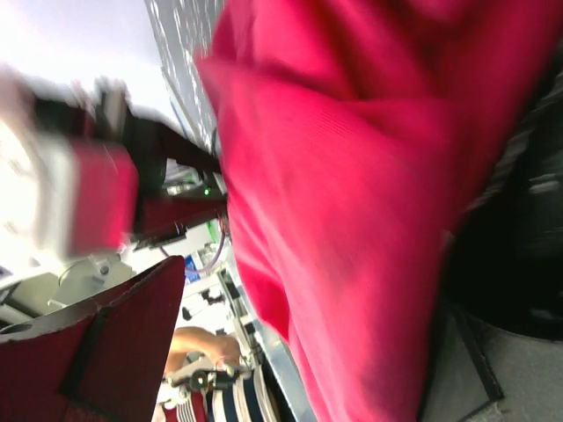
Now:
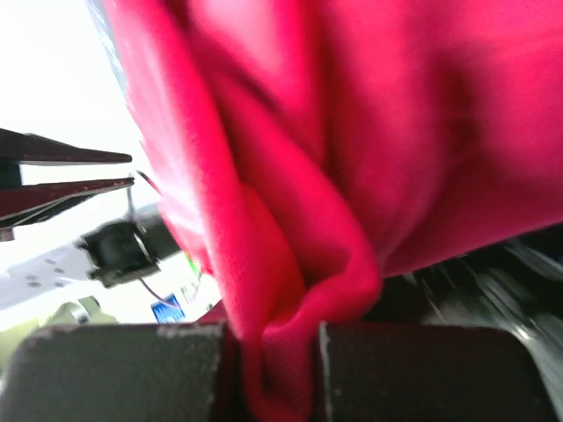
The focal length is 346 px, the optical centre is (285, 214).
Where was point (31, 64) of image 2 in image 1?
[82, 27]
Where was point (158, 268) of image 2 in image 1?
[185, 236]
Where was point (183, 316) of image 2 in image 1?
[199, 278]
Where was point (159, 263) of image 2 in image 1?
[187, 232]
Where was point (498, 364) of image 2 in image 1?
on the gripper
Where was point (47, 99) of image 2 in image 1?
[93, 62]
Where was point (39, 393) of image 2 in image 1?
on the gripper
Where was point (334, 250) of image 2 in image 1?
moved
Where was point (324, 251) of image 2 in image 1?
moved
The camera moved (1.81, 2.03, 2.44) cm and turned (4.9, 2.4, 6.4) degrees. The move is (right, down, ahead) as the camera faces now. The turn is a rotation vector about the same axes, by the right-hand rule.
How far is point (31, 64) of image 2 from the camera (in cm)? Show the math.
Match in image 1: (82, 27)
Lens distortion: small
Without the rotation = (82, 27) rotated by (-4.9, -2.4, -6.4) degrees = (53, 83)
Parallax in x = 53 - 31 = 22 px
Pixels from centre = 53 - 285 = -232 px
Depth = (focal length · move right - pixels from centre · move ahead) / parallax = (346 · 1.81 - (-232) · 2.44) / 22 = (626.26 - (-566.08)) / 22 = 1192.34 / 22 = 54.2 cm
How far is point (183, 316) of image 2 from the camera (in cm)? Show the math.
Match in image 1: (199, 278)
Lens distortion: small
Without the rotation = (199, 278) rotated by (-4.9, -2.4, -6.4) degrees = (191, 320)
Parallax in x = 191 - 183 = 8 px, too small to triangulate
Depth ≈ 83.5 cm
